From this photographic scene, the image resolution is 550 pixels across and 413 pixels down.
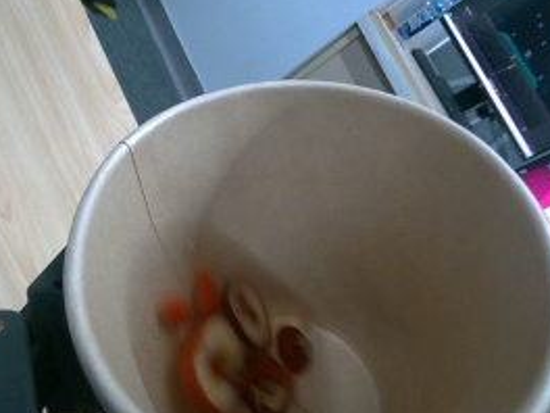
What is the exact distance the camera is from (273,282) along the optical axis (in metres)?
0.134

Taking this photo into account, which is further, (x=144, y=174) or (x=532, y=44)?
(x=532, y=44)

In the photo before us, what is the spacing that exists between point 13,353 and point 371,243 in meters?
0.084

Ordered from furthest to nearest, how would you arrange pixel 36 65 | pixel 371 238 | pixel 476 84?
1. pixel 476 84
2. pixel 36 65
3. pixel 371 238

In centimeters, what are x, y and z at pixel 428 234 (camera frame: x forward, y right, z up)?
(10.0, 3.3, -0.6)

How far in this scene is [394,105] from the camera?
95 mm

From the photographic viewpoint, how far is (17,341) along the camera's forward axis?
0.202 ft

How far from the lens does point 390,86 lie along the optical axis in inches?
54.62

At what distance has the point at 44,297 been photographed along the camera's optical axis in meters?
0.071

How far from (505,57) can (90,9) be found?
1449mm

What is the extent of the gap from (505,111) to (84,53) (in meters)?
1.539

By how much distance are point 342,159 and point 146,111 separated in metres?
1.513

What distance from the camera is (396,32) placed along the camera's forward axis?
147.2cm

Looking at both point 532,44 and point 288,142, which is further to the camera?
point 532,44

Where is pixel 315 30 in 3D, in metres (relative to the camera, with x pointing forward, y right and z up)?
(1.470, 0.130, 0.571)

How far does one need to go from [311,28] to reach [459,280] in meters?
1.508

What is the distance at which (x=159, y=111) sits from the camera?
1.569 metres

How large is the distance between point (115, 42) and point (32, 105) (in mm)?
1283

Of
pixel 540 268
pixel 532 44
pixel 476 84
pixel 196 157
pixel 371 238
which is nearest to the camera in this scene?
pixel 540 268

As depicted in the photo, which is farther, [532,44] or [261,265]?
[532,44]

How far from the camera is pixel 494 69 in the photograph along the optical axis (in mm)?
1628

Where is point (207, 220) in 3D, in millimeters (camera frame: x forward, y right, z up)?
(112, -17, -3)

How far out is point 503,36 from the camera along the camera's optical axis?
1602mm
